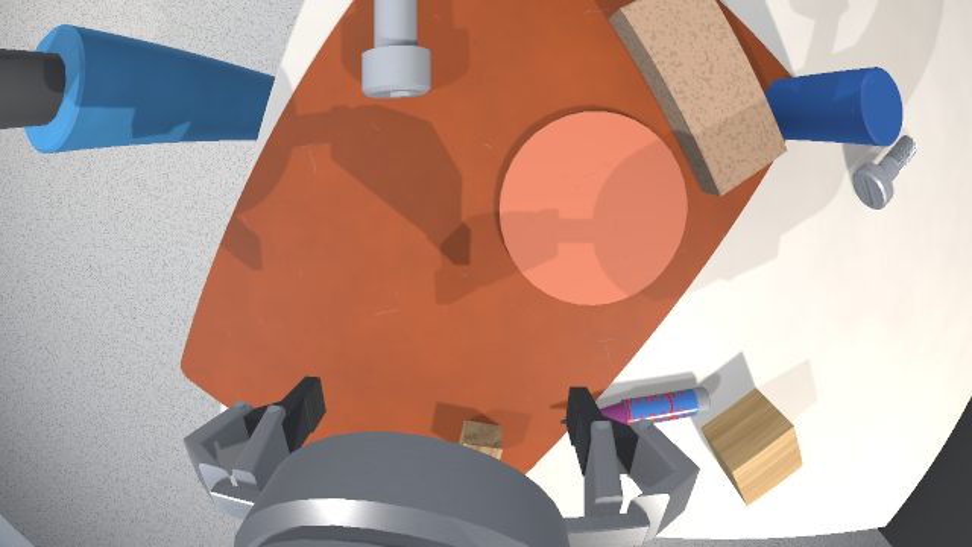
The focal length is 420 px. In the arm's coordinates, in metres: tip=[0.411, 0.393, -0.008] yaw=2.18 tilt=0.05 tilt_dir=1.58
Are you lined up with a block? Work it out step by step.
Block: at (482, 438)
Going straight down, the gripper lands at: (450, 335)
Gap right in the image ≈ 0.018 m
Gap up in the image ≈ -0.059 m
Image right, in the arm's axes = (cos(yaw), sin(yaw)) = (cos(2.18), sin(2.18)) = (-0.572, 0.820)
Image up, in the arm's axes = (-sin(yaw), cos(yaw)) = (-0.820, -0.572)
Move = gap right * image right + gap up * image up = 0.018 * (-0.572, 0.820) + (-0.059) * (-0.820, -0.572) = (0.038, 0.049) m
New position = tip + move = (0.411, 0.393) + (0.038, 0.049) = (0.449, 0.442) m
Length of the move = sqrt(0.038^2 + 0.049^2) = 0.062 m
Lined up (within 0.02 m)? 0.062 >= 0.02, so no
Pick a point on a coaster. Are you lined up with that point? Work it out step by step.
Coaster: at (593, 208)
Going straight down, the gripper lands at: (450, 335)
Gap right in the image ≈ 0.071 m
Gap up in the image ≈ 0.070 m
Image right, in the arm's axes = (cos(yaw), sin(yaw)) = (cos(2.18), sin(2.18)) = (-0.572, 0.820)
Image up, in the arm's axes = (-sin(yaw), cos(yaw)) = (-0.820, -0.572)
Move = gap right * image right + gap up * image up = 0.071 * (-0.572, 0.820) + 0.070 * (-0.820, -0.572) = (-0.098, 0.018) m
New position = tip + move = (0.411, 0.393) + (-0.098, 0.018) = (0.313, 0.411) m
Length of the move = sqrt((-0.098)^2 + 0.018^2) = 0.100 m
Lined up (within 0.02 m)? 0.100 >= 0.02, so no
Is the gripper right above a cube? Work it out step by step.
Cube: at (754, 445)
Going straight down, the gripper lands at: (450, 335)
Gap right in the image ≈ 0.185 m
Gap up in the image ≈ -0.062 m
Image right, in the arm's axes = (cos(yaw), sin(yaw)) = (cos(2.18), sin(2.18)) = (-0.572, 0.820)
Image up, in the arm's axes = (-sin(yaw), cos(yaw)) = (-0.820, -0.572)
Move = gap right * image right + gap up * image up = 0.185 * (-0.572, 0.820) + (-0.062) * (-0.820, -0.572) = (-0.055, 0.187) m
New position = tip + move = (0.411, 0.393) + (-0.055, 0.187) = (0.356, 0.580) m
Length of the move = sqrt((-0.055)^2 + 0.187^2) = 0.195 m
Lined up (within 0.02 m)? 0.195 >= 0.02, so no
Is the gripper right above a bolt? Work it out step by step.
Bolt: at (878, 178)
Going straight down, the gripper lands at: (450, 335)
Gap right in the image ≈ 0.260 m
Gap up in the image ≈ 0.107 m
Image right, in the arm's axes = (cos(yaw), sin(yaw)) = (cos(2.18), sin(2.18)) = (-0.572, 0.820)
Image up, in the arm's axes = (-sin(yaw), cos(yaw)) = (-0.820, -0.572)
Move = gap right * image right + gap up * image up = 0.260 * (-0.572, 0.820) + 0.107 * (-0.820, -0.572) = (-0.236, 0.152) m
New position = tip + move = (0.411, 0.393) + (-0.236, 0.152) = (0.175, 0.545) m
Length of the move = sqrt((-0.236)^2 + 0.152^2) = 0.281 m
Lined up (within 0.02 m)? 0.281 >= 0.02, so no
